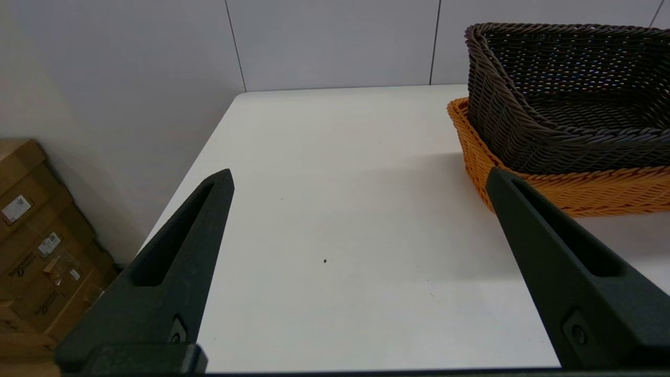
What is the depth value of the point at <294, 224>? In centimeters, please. 41.3 centimetres
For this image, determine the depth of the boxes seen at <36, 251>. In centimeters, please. 86.9 centimetres
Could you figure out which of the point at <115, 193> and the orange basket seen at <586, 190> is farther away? the point at <115, 193>
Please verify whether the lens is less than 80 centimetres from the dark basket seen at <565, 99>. yes
